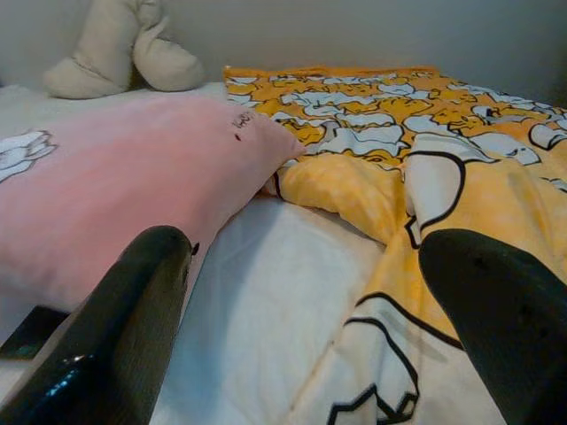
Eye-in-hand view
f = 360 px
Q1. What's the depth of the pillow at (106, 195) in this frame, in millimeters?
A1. 265

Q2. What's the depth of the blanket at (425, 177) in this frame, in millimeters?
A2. 374

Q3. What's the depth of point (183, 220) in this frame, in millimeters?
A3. 275

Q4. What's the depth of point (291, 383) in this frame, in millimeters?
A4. 278

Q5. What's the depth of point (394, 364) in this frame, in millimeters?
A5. 271

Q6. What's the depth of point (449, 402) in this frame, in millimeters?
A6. 248

